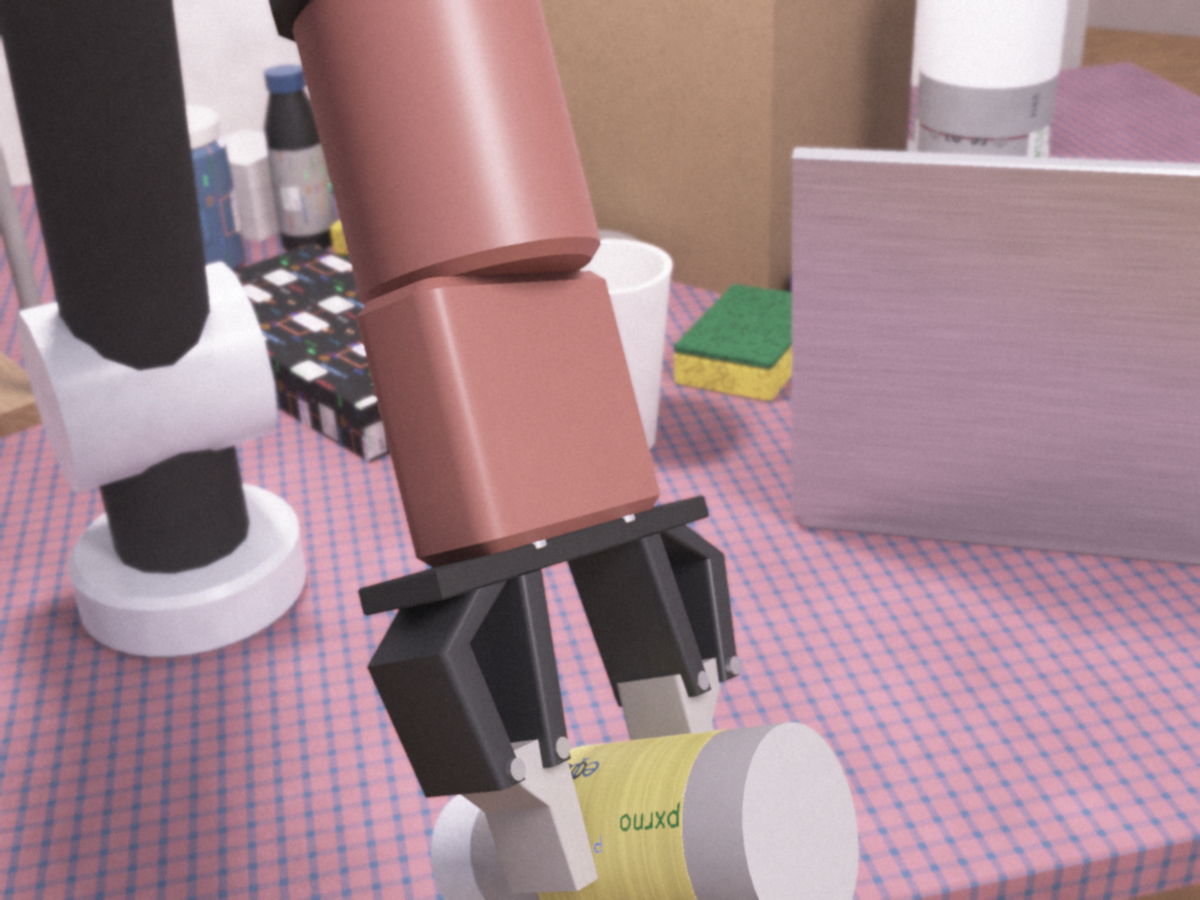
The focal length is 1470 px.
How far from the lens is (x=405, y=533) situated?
789 mm

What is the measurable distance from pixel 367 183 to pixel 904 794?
0.391 metres

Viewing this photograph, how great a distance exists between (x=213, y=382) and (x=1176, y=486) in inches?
17.94

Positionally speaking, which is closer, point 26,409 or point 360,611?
point 360,611

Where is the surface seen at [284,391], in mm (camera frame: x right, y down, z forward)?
(-194, -36, 900)

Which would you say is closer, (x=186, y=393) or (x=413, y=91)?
(x=413, y=91)

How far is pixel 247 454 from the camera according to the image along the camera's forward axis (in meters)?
0.869

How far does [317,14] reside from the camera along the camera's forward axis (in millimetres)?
321

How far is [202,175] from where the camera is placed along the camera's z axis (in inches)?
41.49

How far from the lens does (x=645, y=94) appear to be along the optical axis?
1005mm

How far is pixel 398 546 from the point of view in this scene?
2.554ft

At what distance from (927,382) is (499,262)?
0.422 metres

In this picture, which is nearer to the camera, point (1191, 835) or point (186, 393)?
point (1191, 835)

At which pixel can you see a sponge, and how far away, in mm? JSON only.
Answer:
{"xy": [739, 344], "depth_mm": 906}

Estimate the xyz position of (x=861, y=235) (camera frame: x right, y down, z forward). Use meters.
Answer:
(0.117, -0.096, 0.653)

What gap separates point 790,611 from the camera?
2.348ft

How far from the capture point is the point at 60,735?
2.159ft

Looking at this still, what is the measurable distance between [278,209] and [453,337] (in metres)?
0.861
